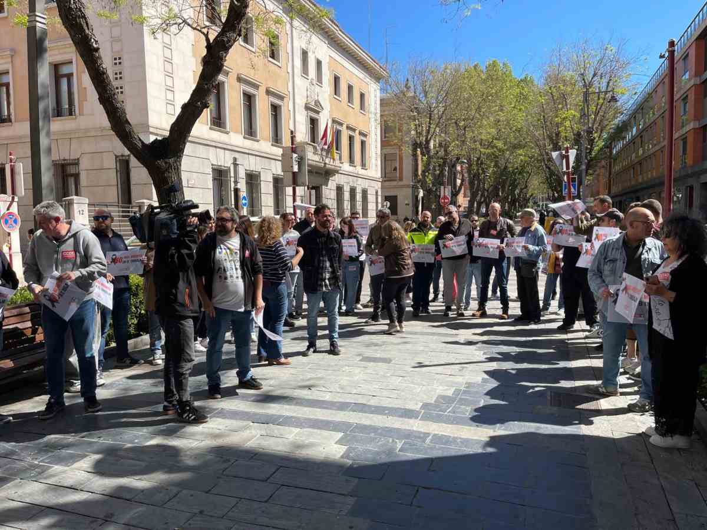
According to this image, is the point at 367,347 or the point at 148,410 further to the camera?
the point at 367,347

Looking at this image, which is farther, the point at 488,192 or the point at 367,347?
the point at 488,192

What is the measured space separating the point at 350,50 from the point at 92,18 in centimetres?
2052

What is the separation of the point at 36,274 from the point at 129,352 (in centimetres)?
256

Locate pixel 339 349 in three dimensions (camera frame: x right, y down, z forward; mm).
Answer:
(-184, 1126, 7117)

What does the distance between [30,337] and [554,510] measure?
5620 mm

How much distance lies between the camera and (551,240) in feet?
28.5

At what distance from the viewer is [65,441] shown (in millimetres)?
4305

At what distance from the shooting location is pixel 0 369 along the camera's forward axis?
16.6ft

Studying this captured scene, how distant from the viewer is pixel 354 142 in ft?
127

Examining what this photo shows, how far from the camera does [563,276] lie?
8.33 metres

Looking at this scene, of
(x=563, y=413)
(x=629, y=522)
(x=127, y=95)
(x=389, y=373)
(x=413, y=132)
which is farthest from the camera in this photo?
(x=413, y=132)

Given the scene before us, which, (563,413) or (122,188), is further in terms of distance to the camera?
(122,188)

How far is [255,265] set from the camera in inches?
217

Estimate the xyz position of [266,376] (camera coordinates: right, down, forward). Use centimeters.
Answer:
(-98, 126, 604)

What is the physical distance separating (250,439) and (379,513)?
1483 millimetres

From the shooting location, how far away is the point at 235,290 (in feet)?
17.3

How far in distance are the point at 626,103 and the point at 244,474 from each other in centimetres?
3395

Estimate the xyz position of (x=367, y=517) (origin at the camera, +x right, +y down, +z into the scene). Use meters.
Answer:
(0.08, 1.48, 3.12)

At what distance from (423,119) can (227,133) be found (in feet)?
44.8

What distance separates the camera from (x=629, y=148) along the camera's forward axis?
73875 millimetres

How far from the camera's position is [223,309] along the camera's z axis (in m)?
5.28

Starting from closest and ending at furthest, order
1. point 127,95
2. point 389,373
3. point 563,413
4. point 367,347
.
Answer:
point 563,413 → point 389,373 → point 367,347 → point 127,95
